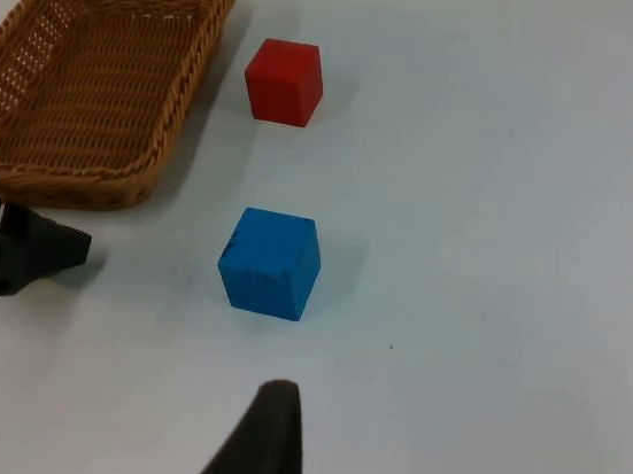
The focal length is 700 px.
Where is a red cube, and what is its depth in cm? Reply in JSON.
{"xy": [284, 82], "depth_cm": 55.0}
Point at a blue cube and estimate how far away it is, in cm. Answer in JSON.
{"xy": [269, 263], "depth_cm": 42.8}
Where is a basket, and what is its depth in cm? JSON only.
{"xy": [195, 83], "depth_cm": 54.9}
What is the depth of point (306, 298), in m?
0.467
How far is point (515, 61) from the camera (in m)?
0.616
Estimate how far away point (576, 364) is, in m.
0.424
